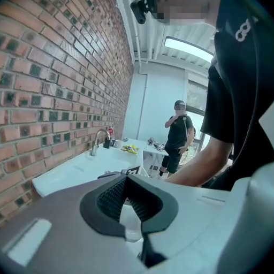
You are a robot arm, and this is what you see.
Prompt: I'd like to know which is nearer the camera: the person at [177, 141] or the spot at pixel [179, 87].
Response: The person at [177, 141] is closer.

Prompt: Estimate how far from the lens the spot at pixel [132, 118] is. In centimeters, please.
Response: It's about 195.4 centimeters away.

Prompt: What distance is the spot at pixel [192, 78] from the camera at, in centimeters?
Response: Close to 181.7 centimeters.

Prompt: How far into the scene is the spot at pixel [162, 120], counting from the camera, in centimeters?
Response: Somewhere near 192.0 centimeters.

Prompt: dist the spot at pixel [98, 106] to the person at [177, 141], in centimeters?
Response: They're about 133.9 centimeters apart.

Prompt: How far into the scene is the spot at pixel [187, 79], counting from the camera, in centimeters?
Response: Roughly 167.3 centimeters.

